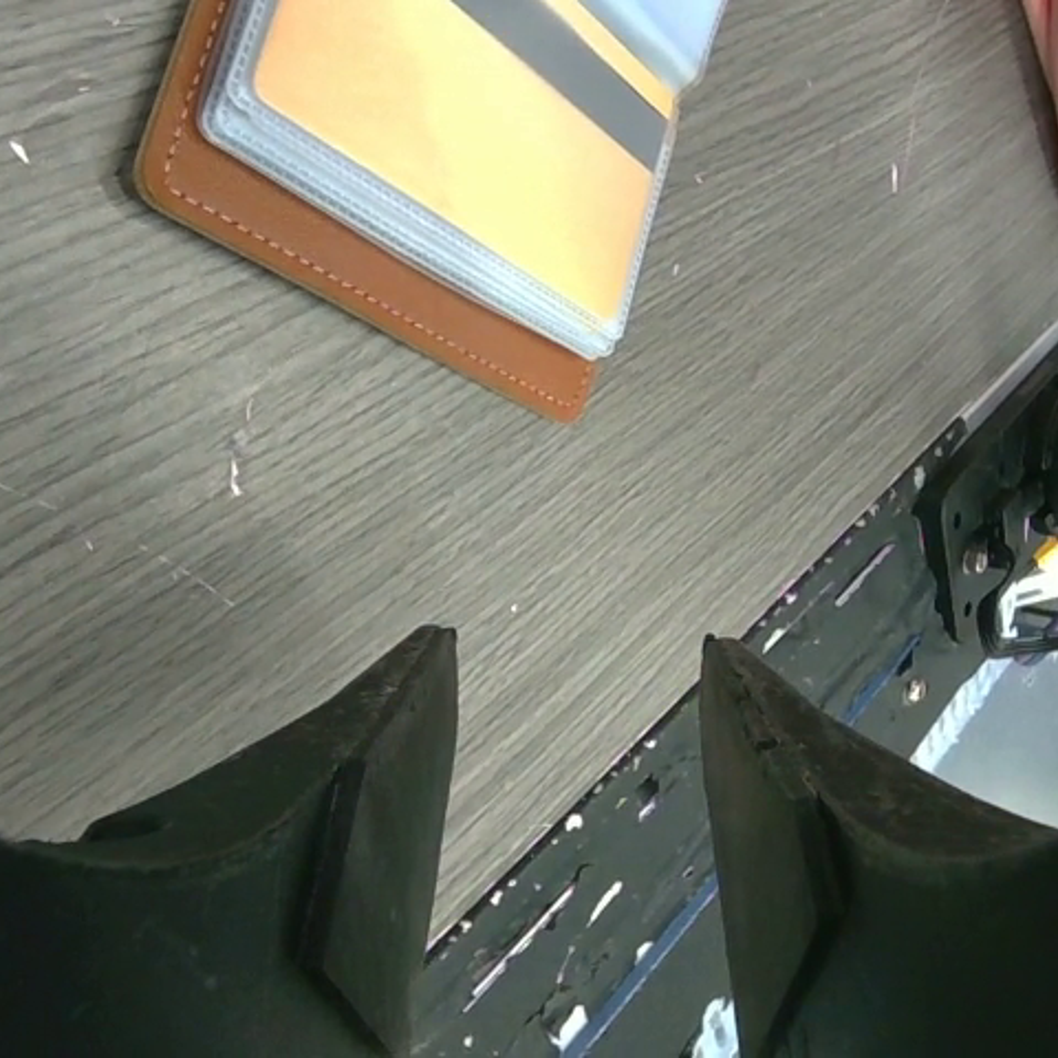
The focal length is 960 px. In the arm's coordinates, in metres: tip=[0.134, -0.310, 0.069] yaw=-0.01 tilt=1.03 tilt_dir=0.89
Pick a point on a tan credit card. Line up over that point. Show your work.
Tan credit card: at (477, 98)
Spot straight below the gripper: (375, 598)
Offset right in the image ≈ 0.011 m
Offset up in the image ≈ 0.092 m
Image right, in the arm's axes = (cos(yaw), sin(yaw)) = (cos(-0.01), sin(-0.01)) = (1.000, -0.010)
Image up, in the arm's axes = (-sin(yaw), cos(yaw)) = (0.010, 1.000)
Move = offset right · image right + offset up · image up = 0.011 · (1.000, -0.010) + 0.092 · (0.010, 1.000) = (0.012, 0.092) m
Target = tip + move = (0.134, -0.310) + (0.012, 0.092) = (0.146, -0.218) m
Length of the move = √(0.012² + 0.092²) = 0.093 m
Lined up before the move (within 0.02 m)? 0.093 ≥ 0.02, so no
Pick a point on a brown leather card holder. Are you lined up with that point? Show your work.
Brown leather card holder: at (197, 186)
Spot straight below the gripper: (375, 598)
Offset right in the image ≈ -0.037 m
Offset up in the image ≈ 0.071 m
Image right, in the arm's axes = (cos(yaw), sin(yaw)) = (cos(-0.01), sin(-0.01)) = (1.000, -0.010)
Image up, in the arm's axes = (-sin(yaw), cos(yaw)) = (0.010, 1.000)
Move = offset right · image right + offset up · image up = -0.037 · (1.000, -0.010) + 0.071 · (0.010, 1.000) = (-0.036, 0.071) m
Target = tip + move = (0.134, -0.310) + (-0.036, 0.071) = (0.098, -0.239) m
Length of the move = √((-0.036)² + 0.071²) = 0.080 m
Lined up (within 0.02 m)? 0.080 ≥ 0.02, so no
